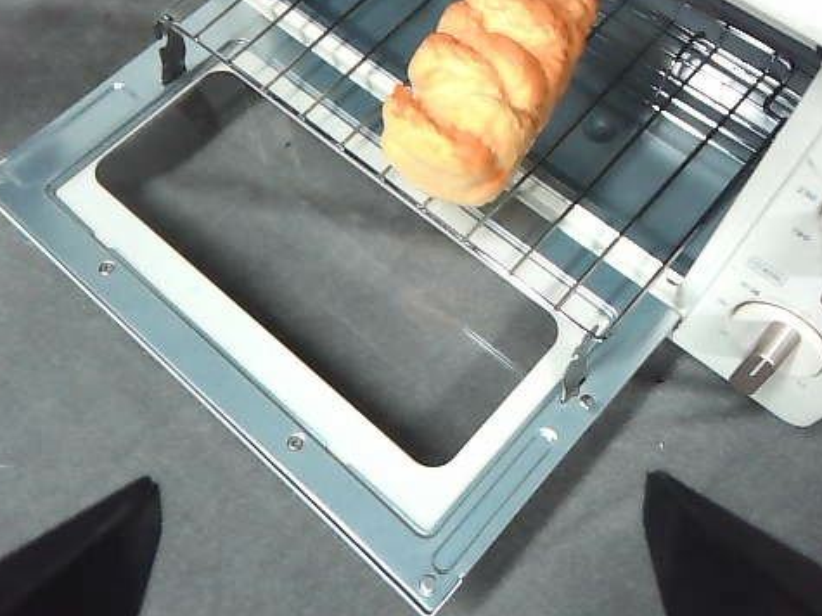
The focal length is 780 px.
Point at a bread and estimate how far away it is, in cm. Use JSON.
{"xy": [488, 77], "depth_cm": 29.6}
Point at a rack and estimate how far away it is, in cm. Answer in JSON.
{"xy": [321, 11], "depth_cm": 44.1}
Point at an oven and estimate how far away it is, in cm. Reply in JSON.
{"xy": [440, 298], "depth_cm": 39.0}
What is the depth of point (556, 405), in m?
0.326
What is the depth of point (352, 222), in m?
0.409
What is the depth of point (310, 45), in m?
0.407
